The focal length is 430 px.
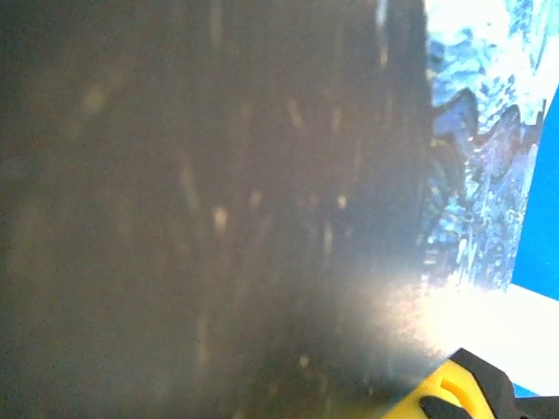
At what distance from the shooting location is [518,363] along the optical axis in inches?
22.60

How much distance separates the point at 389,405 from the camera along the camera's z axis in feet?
0.201

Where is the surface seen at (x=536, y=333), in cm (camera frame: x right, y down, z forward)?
(32.0, 15.5, 55.8)

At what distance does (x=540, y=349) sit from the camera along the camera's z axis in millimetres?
558

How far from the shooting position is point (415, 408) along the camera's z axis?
0.209ft

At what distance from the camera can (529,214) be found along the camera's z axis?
0.535m

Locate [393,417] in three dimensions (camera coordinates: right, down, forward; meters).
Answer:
(0.016, 0.029, 0.061)

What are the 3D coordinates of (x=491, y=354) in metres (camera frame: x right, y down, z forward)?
(0.280, 0.192, 0.591)

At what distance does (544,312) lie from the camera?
54.9 cm

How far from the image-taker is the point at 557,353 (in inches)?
21.62

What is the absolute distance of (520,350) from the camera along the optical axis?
1.876 ft

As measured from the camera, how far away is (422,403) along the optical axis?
6.5 centimetres
